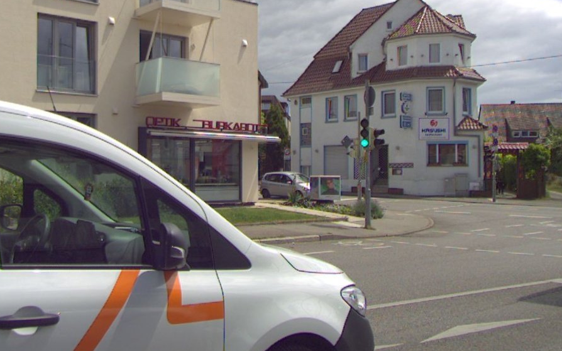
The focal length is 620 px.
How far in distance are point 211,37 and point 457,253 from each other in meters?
12.4

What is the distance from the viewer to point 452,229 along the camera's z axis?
1852 cm

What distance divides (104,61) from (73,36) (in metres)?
1.20

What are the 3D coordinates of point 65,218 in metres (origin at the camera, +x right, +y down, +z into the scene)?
(-1.38, 0.27, 3.82)

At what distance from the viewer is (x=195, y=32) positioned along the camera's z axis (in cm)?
2138

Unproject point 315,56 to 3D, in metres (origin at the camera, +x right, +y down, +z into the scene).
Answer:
(2.50, -8.96, 49.44)

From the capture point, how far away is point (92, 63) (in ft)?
60.5

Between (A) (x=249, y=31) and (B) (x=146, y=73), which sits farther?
(A) (x=249, y=31)

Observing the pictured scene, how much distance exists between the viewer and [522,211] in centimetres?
2534

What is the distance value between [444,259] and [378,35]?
3577cm

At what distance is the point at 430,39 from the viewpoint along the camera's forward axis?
1688 inches

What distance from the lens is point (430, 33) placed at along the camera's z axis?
42.6 metres

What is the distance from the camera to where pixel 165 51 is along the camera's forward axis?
20615 mm

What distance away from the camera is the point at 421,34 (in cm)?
4270

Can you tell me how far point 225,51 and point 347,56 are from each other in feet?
83.7

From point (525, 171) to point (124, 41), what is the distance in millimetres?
31660

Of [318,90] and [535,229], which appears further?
[318,90]

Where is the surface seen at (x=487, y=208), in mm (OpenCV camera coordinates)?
(7884, 1228, 26246)

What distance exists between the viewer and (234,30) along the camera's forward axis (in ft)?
74.5

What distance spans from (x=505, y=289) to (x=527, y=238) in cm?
783

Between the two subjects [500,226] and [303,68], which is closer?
[500,226]

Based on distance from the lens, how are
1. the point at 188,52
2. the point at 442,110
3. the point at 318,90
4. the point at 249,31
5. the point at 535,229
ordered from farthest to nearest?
the point at 318,90 → the point at 442,110 → the point at 249,31 → the point at 188,52 → the point at 535,229

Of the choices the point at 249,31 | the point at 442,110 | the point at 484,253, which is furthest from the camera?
the point at 442,110
